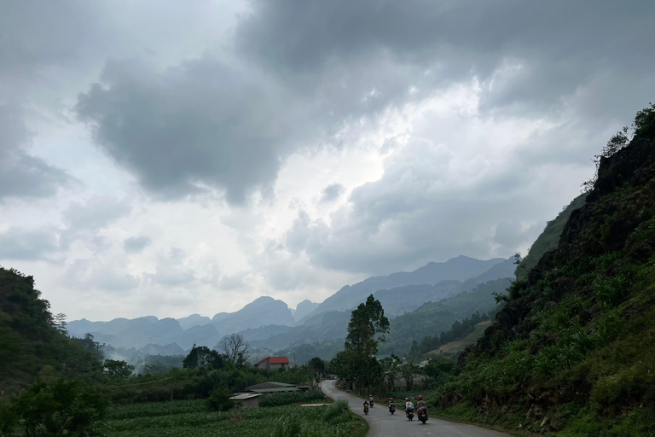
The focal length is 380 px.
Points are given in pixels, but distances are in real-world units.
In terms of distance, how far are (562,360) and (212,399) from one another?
50066 mm

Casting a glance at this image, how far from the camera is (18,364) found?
64438 millimetres

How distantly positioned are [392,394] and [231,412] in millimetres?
30090

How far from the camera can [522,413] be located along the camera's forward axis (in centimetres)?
1802

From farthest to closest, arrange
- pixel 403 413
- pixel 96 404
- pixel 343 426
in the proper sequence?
pixel 403 413, pixel 343 426, pixel 96 404

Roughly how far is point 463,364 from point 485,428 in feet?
86.4

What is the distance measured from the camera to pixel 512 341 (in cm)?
3219

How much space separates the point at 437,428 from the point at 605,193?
3013cm

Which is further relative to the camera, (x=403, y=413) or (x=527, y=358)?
(x=403, y=413)

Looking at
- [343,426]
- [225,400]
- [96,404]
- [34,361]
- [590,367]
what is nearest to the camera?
[590,367]

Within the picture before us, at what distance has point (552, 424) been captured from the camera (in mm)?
14805

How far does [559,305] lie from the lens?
90.4ft

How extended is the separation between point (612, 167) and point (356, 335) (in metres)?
47.0

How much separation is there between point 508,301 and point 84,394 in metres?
40.7

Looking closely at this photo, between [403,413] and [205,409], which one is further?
[205,409]

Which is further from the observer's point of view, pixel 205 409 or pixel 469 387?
pixel 205 409

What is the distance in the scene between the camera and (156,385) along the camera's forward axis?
236ft

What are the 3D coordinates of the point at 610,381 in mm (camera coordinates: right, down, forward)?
(9728, 5619, 12945)

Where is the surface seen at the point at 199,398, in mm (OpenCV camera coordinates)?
(-25160, 35190, 73750)

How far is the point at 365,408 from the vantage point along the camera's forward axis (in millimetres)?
35062

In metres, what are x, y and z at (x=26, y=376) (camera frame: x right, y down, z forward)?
(-51.14, 26.91, 64.00)

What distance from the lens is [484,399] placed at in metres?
23.4

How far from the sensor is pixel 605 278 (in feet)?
78.2
